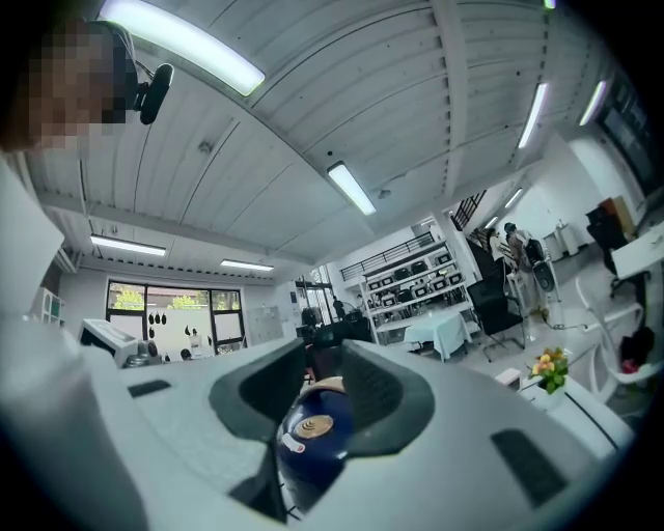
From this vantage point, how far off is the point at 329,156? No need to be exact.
164 centimeters
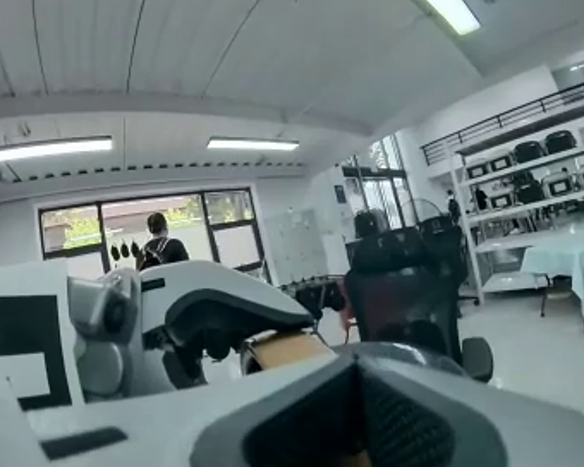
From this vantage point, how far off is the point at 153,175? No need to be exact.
397 centimeters
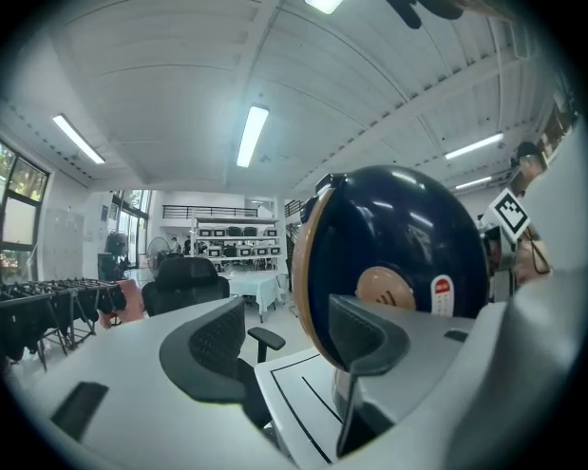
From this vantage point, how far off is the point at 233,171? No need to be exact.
275 centimeters
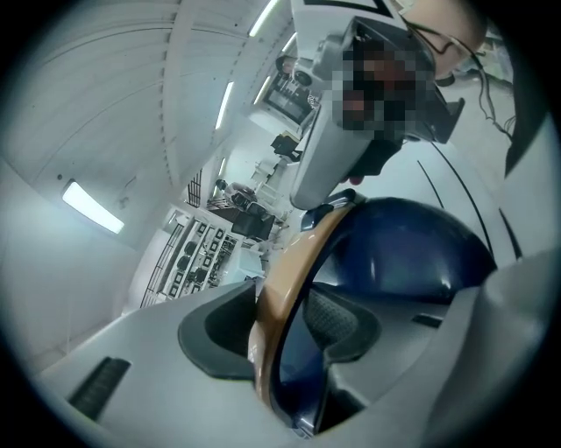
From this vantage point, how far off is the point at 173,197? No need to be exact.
285 centimeters
